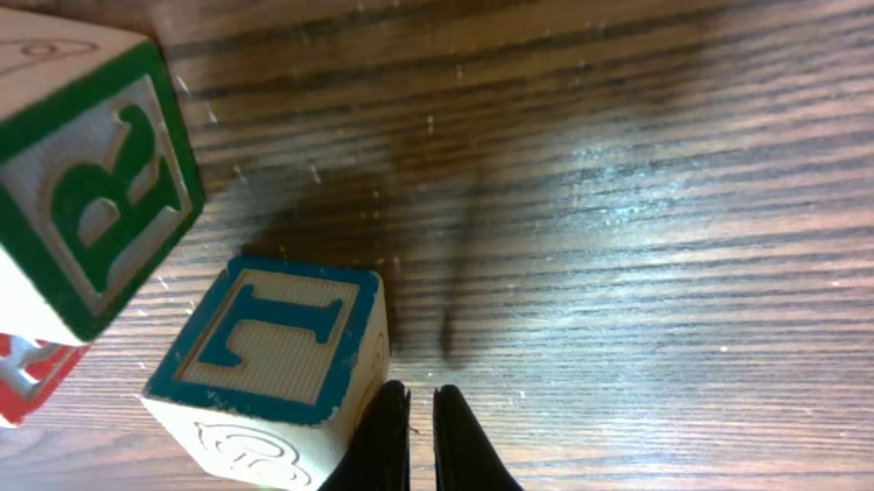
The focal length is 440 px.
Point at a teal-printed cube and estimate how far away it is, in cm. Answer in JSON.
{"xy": [101, 192], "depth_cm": 5.2}
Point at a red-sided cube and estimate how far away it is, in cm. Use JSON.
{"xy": [37, 362], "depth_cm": 8.0}
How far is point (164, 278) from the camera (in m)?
0.094
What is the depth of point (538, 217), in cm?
6.8
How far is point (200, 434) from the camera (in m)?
0.071
